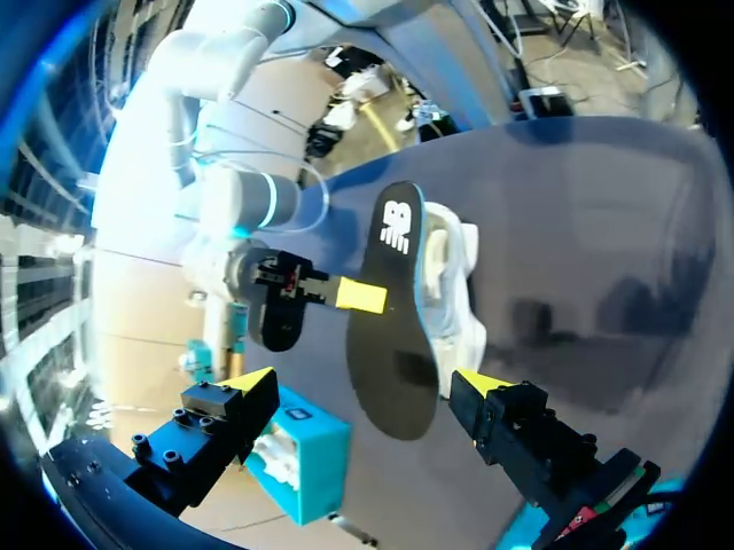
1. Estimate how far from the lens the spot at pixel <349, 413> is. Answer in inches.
19.1 in.
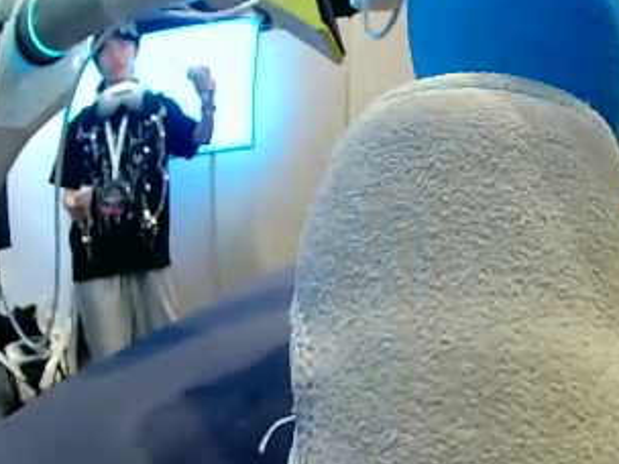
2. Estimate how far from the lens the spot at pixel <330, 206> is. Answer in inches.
3.0 in.
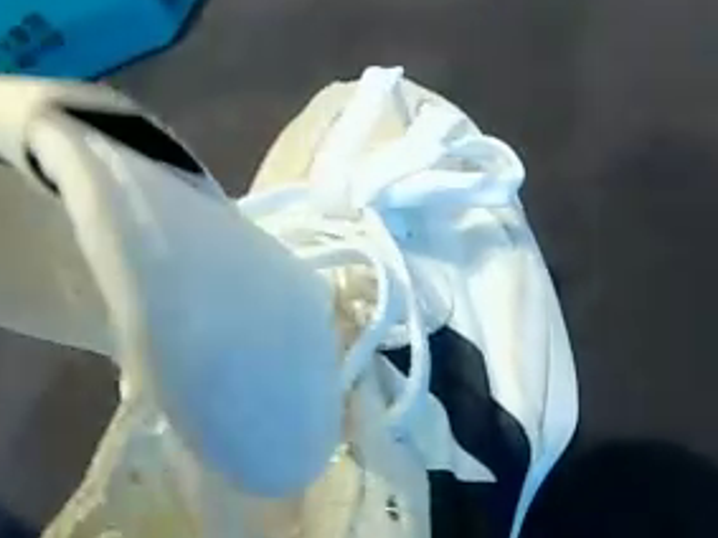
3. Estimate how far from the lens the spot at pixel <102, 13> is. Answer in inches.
13.3 in.
